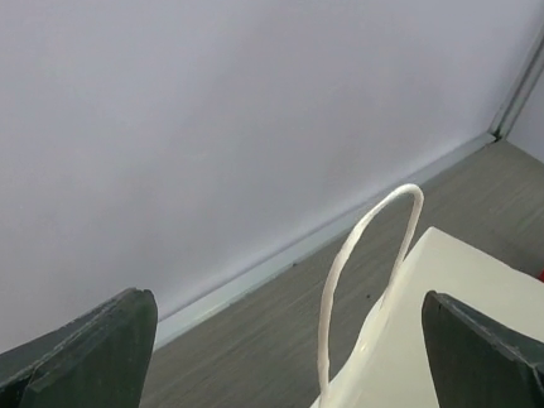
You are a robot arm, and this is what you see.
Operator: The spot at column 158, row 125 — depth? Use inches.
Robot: 16.0 in.
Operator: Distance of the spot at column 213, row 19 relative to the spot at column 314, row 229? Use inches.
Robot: 14.2 in.
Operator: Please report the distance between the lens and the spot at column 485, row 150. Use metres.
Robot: 0.870 m.
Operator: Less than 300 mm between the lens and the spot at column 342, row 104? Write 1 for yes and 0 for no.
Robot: 0
